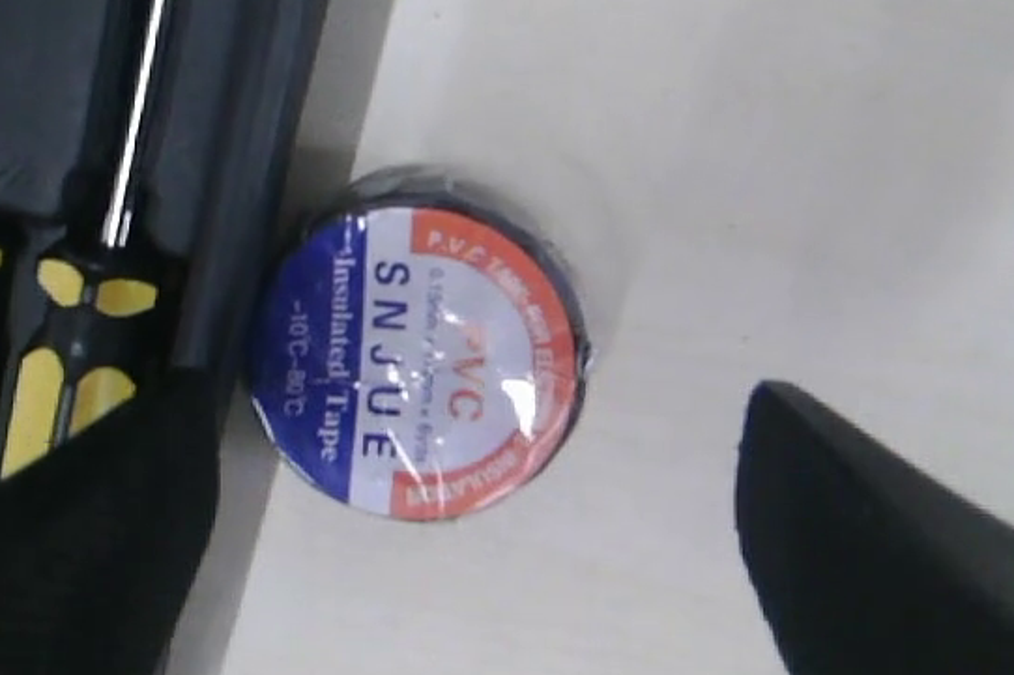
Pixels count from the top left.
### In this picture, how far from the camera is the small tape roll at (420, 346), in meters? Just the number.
0.138

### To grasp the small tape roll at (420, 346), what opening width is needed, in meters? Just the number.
0.051

